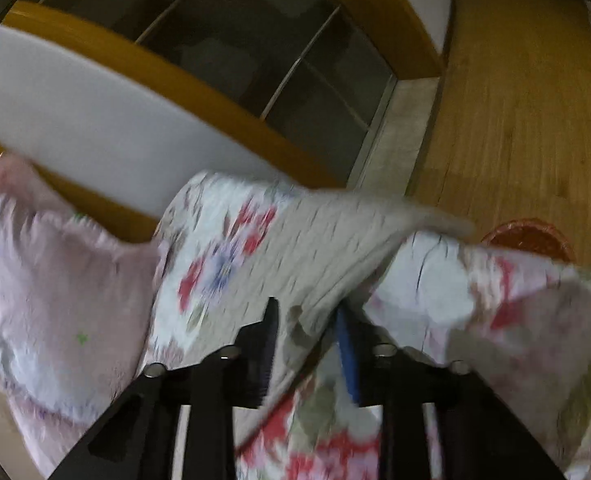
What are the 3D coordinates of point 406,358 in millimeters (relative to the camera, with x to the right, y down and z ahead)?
(36, 39, 70)

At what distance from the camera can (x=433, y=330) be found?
0.087m

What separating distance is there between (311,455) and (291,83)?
0.876 m

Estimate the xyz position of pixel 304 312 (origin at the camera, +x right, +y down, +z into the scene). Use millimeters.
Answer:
(5, 37, 125)

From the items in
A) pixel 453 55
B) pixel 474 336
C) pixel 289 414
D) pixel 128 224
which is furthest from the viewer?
pixel 453 55

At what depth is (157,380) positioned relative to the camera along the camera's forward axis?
0.063m

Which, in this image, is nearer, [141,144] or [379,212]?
[379,212]

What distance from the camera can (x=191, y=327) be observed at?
227 mm

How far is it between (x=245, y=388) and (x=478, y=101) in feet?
3.945

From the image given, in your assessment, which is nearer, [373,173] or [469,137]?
[469,137]

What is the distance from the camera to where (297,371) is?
4.69 inches

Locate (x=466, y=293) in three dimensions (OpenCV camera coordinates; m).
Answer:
(0.068, 0.021, 0.082)

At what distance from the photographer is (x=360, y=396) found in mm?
70

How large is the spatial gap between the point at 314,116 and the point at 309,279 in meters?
0.812

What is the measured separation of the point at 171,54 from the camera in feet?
1.449

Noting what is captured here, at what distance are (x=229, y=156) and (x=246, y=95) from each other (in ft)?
0.979

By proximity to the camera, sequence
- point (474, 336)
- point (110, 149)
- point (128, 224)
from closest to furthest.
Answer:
1. point (474, 336)
2. point (110, 149)
3. point (128, 224)

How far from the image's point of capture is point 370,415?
0.087m

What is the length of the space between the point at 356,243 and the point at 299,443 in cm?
11.2

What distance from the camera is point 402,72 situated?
1049 millimetres

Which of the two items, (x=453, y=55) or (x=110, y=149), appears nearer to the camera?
(x=110, y=149)

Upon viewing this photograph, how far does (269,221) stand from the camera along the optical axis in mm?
189

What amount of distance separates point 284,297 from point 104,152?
39.3cm
